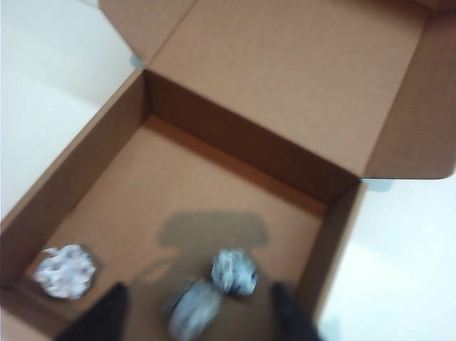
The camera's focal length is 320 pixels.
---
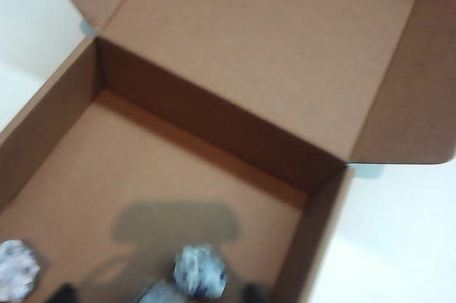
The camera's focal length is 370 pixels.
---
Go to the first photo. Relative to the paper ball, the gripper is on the right.
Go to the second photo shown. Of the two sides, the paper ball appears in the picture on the left.
